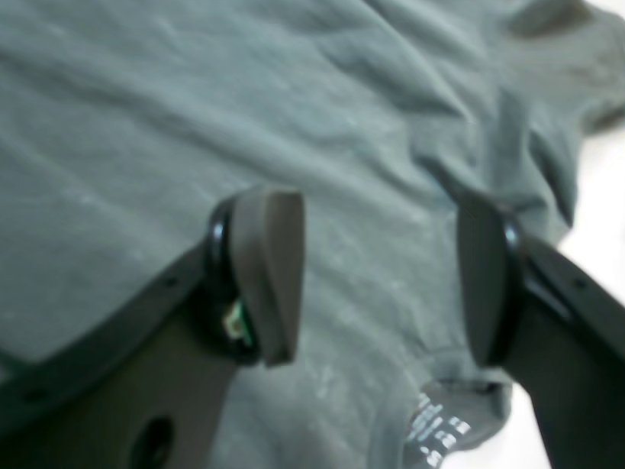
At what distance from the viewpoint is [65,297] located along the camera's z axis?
228 mm

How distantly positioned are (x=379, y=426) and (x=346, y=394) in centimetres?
3.1

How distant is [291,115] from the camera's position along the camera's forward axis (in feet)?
0.84

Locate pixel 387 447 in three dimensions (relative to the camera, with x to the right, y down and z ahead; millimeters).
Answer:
(48, 136, 258)

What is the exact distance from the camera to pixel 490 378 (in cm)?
27.0

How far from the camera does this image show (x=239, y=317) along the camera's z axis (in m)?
0.09

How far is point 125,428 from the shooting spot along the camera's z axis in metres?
0.07

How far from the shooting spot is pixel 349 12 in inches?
10.32

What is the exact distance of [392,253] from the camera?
10.46 inches

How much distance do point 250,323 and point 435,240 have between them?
0.20 m

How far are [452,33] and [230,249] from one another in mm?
265

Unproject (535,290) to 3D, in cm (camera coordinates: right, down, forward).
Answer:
(4.3, 1.1, 7.5)

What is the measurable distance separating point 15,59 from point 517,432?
1.205 ft

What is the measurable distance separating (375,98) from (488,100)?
8.5 centimetres

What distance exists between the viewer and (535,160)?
0.27 meters

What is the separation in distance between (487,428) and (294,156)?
221mm

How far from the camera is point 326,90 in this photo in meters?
0.26

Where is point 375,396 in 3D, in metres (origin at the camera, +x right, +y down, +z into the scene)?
(0.040, 0.102, 0.258)
